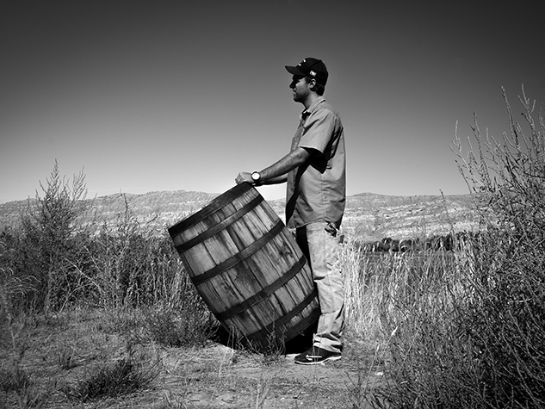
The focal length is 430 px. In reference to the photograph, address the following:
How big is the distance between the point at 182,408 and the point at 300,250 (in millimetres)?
1783

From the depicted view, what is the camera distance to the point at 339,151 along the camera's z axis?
4.03 metres

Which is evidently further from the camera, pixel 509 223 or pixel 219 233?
pixel 219 233

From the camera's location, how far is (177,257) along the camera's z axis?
620 cm

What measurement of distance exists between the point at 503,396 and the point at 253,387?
1712mm

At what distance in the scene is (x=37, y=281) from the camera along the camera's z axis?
20.2 ft

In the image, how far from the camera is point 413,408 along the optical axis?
2209 millimetres

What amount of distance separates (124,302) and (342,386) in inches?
137

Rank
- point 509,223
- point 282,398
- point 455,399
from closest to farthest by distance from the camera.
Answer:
point 455,399
point 509,223
point 282,398

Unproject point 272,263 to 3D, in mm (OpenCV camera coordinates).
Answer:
(1, 507, 3706)

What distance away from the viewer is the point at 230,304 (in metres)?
3.71

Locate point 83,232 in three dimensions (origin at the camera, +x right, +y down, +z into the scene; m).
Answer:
(-3.13, 0.47, 7.27)

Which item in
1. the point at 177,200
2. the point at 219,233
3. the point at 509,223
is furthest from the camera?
the point at 177,200

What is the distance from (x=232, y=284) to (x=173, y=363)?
866 millimetres

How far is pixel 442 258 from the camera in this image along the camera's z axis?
18.0 ft

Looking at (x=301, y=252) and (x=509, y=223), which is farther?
(x=301, y=252)

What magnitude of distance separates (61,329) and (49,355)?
0.95 metres

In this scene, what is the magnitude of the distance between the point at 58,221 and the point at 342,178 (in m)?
4.88

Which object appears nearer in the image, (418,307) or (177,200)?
(418,307)

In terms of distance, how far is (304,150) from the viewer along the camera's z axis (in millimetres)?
3809

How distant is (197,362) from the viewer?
3.85 meters

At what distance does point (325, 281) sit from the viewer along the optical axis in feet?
12.8

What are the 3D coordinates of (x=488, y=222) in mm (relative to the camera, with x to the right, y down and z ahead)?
(1268, 106, 2516)
